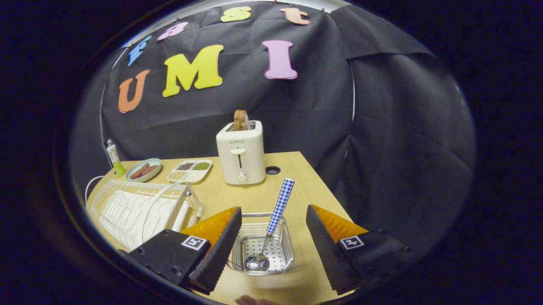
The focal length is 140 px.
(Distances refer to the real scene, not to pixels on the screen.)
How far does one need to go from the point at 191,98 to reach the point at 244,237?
2.185ft

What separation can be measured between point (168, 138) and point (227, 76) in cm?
47.5

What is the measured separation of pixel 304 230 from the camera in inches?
9.37

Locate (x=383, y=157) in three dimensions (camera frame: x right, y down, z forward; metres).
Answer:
(0.488, 0.009, 0.472)

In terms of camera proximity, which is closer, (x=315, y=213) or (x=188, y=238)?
(x=188, y=238)

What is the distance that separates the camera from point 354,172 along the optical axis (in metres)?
0.678

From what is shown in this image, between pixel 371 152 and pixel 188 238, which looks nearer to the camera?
pixel 188 238

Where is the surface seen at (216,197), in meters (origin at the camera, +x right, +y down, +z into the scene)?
(-0.160, 0.132, 0.334)

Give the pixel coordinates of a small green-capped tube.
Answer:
(114, 158)

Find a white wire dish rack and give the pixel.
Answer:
[140, 207]

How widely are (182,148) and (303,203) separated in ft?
2.115

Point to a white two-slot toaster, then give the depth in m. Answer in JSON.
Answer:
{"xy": [240, 155], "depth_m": 0.326}

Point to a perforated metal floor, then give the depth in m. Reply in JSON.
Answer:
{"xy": [277, 253], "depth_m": 0.173}

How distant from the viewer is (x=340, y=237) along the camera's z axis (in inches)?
2.94

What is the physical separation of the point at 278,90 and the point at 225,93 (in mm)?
246

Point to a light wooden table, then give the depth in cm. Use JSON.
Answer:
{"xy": [297, 191], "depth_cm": 37.2}

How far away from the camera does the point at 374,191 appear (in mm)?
518

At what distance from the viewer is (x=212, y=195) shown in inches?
13.30

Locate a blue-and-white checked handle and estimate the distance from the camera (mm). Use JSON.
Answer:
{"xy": [271, 228], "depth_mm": 134}

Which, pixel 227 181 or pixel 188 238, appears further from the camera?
pixel 227 181

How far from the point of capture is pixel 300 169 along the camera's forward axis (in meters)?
0.492

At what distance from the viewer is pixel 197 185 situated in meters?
0.371

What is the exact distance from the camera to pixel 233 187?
0.386 metres
